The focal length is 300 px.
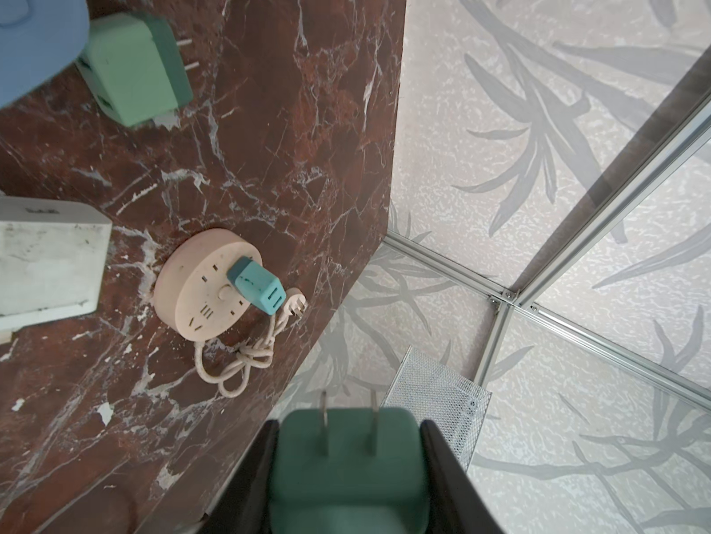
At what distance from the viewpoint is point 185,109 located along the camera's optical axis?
21.4 centimetres

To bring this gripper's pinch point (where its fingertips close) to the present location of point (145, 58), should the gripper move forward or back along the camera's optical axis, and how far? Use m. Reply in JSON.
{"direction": "forward", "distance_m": 0.065}

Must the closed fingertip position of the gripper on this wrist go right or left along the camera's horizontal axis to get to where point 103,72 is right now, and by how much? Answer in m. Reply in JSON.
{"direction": "left", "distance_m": 0.124}

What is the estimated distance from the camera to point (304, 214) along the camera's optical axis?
1.365 feet

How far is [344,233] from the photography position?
0.569 meters

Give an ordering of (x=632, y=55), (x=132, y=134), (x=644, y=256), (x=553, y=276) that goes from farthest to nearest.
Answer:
(x=553, y=276)
(x=644, y=256)
(x=632, y=55)
(x=132, y=134)

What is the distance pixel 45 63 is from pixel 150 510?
48.8cm

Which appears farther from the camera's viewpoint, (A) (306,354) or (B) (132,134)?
(A) (306,354)

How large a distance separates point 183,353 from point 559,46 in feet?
1.894

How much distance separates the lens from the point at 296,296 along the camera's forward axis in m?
0.439

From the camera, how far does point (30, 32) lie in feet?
0.390

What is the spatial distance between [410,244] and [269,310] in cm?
62.7

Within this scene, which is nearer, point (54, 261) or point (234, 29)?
point (54, 261)

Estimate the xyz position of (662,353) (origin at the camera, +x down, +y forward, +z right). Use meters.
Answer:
(0.177, 0.651, 0.671)

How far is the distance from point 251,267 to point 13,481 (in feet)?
0.729

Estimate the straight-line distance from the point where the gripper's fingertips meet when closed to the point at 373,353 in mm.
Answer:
668

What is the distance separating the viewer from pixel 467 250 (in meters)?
0.767

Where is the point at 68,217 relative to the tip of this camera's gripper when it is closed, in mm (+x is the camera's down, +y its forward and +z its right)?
(-75, 67, -153)

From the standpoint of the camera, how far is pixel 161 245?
0.803ft

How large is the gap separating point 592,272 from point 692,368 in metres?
0.306

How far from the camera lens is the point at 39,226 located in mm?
147

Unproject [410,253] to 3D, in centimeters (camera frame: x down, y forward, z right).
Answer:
(-3.5, 85.9, 15.7)

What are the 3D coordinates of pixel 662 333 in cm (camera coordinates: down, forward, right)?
(12.8, 61.4, 63.2)

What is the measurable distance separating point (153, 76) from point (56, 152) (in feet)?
0.216

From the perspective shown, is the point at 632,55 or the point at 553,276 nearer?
the point at 632,55

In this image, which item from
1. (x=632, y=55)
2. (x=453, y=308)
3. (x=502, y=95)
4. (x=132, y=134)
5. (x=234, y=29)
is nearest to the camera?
(x=132, y=134)

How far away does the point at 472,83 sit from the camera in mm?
477
